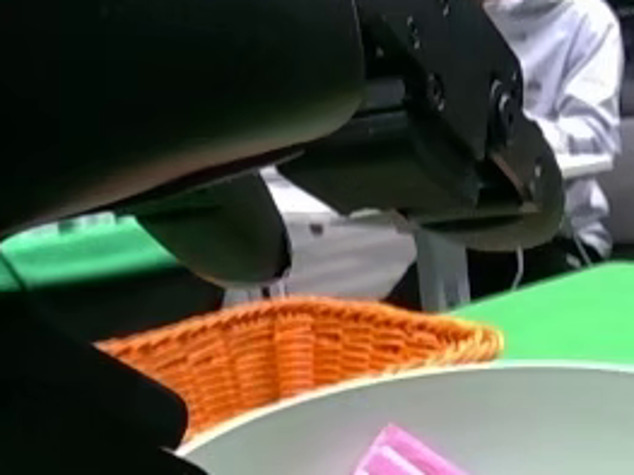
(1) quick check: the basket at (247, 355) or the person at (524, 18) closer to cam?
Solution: Closer: the basket
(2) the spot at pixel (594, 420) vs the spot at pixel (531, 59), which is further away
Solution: The farther one is the spot at pixel (531, 59).
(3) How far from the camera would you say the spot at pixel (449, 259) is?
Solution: 1.359 m, roughly.
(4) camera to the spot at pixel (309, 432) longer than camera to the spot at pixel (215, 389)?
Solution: no
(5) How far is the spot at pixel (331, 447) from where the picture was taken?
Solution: That's 0.351 m.
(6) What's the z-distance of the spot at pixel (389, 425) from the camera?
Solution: Estimated at 0.334 m.
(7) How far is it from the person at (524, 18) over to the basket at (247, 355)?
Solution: My estimate is 1.336 m.
